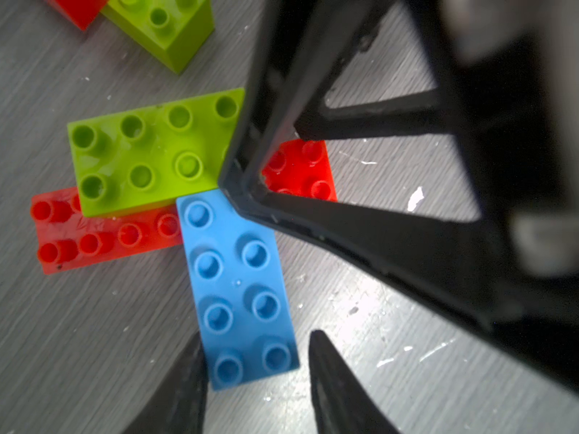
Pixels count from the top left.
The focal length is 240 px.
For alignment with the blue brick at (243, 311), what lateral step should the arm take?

Left by 4 mm

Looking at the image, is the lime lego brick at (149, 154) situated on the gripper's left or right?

Left

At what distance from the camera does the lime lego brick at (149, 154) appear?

82 mm

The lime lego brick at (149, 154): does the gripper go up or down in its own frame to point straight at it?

Up

